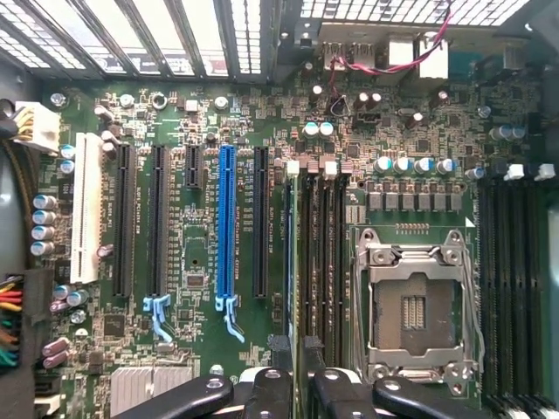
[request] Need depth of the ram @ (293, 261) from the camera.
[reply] 20.4 centimetres
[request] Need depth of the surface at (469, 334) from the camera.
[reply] 21.6 centimetres
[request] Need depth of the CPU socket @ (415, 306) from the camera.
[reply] 21.7 centimetres
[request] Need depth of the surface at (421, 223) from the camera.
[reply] 22.0 centimetres
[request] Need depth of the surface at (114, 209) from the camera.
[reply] 20.3 centimetres
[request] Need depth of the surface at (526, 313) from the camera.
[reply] 21.9 centimetres
